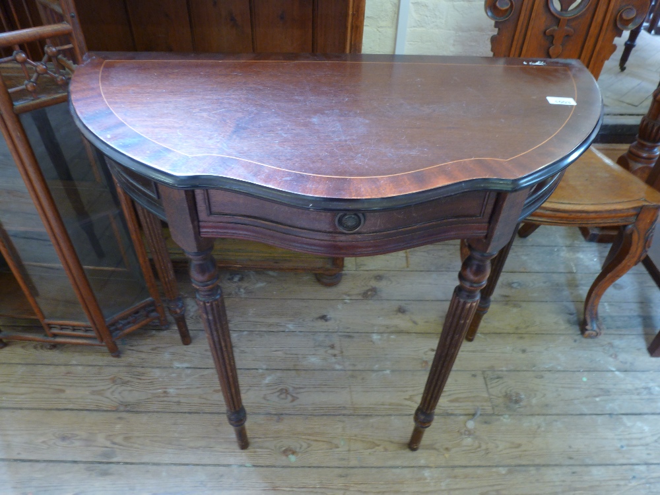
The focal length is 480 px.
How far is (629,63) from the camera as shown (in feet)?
9.52

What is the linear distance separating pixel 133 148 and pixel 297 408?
0.89 metres

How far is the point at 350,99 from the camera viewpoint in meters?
1.00

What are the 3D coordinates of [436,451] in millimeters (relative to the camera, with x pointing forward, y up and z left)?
(1285, -545, -285)

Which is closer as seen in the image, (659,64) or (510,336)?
(510,336)

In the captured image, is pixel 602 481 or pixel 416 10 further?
pixel 416 10

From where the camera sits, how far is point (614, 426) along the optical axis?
136cm

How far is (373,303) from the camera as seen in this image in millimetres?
1697

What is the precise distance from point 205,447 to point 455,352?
0.71 metres

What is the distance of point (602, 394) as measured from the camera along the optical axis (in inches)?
56.5

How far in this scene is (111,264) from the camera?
1392 mm

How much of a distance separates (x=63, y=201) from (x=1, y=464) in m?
0.69

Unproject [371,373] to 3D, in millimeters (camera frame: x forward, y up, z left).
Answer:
(1471, -384, -126)

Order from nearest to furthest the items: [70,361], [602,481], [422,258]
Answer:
[602,481] < [70,361] < [422,258]

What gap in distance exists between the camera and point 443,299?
173 cm

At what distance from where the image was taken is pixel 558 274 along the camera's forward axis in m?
1.83

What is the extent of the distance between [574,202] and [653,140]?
1.75 feet

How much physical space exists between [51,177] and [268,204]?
0.73 meters

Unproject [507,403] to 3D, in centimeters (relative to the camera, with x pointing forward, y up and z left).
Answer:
(140, -45, -52)

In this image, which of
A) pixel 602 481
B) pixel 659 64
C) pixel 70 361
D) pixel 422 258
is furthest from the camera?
pixel 659 64

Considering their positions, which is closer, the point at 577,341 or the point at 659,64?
the point at 577,341

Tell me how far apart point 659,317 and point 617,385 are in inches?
15.6

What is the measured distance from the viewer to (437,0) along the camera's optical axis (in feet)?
5.46
